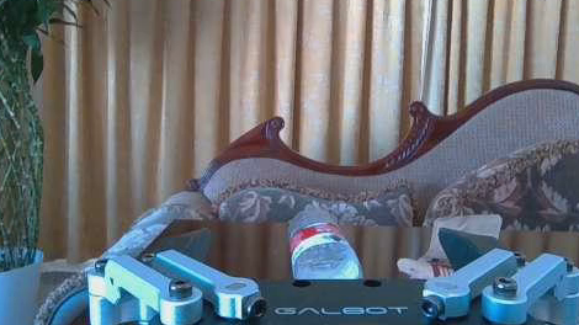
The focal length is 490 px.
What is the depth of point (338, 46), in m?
2.419
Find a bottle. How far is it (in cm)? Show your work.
Position in the image: (322, 254)
Opposite edges: (290, 243), (348, 243)
Span in the image = 348 - 290 = 58 px
Actual span ~ 6.3 cm
Distance = focal length * actual span / span in the image = 490 * 6.3 / 58 = 53.2 cm
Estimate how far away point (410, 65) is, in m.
2.423
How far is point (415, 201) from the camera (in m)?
1.735
